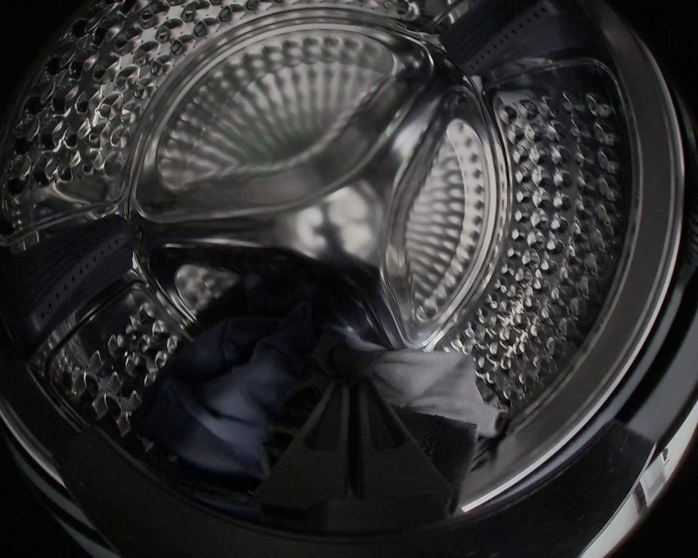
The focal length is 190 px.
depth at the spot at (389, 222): 17.7 centimeters
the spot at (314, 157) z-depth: 14.7 centimeters
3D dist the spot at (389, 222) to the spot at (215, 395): 21.8 centimeters
